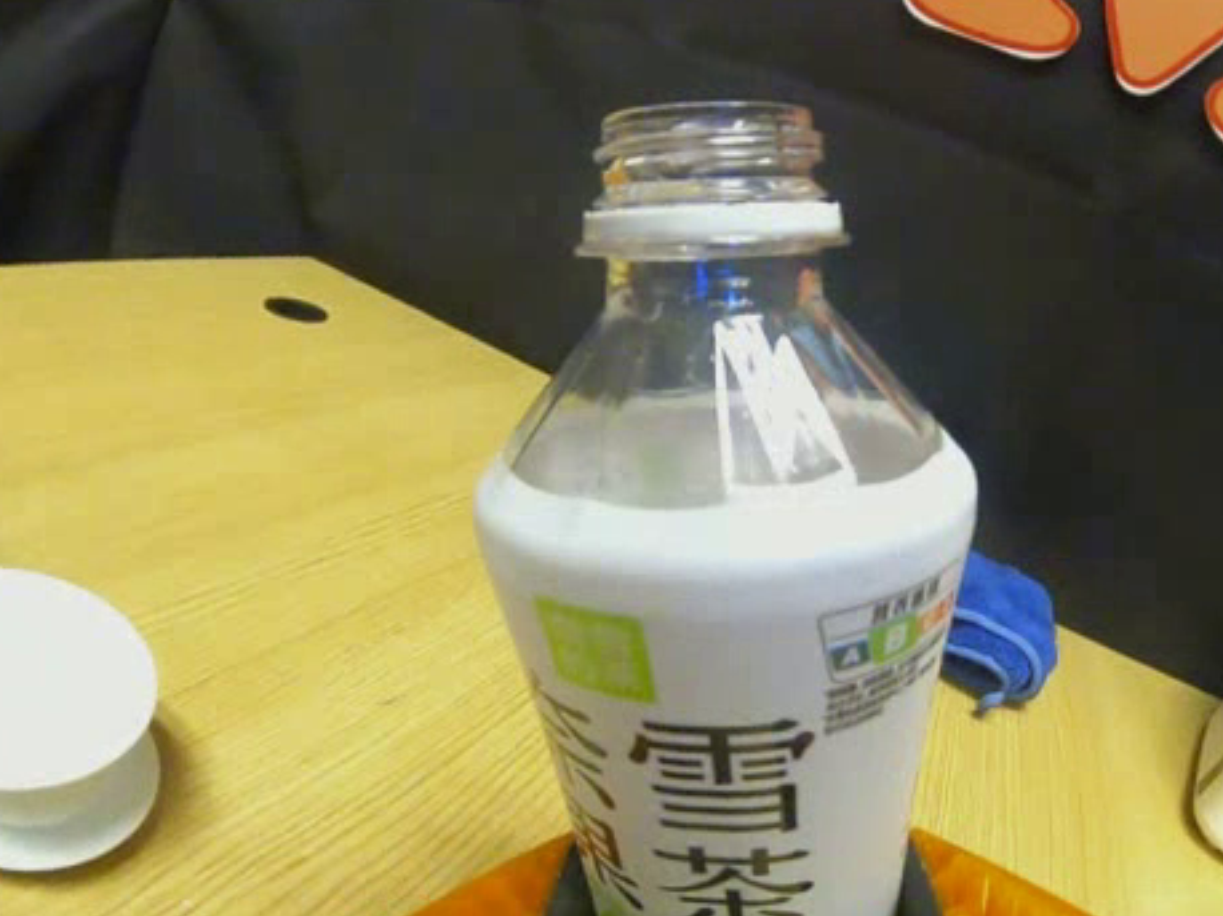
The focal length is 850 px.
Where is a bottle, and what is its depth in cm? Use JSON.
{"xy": [722, 487], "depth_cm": 7.8}
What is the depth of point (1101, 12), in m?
0.392
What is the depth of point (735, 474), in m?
0.078
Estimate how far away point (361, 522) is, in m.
0.378
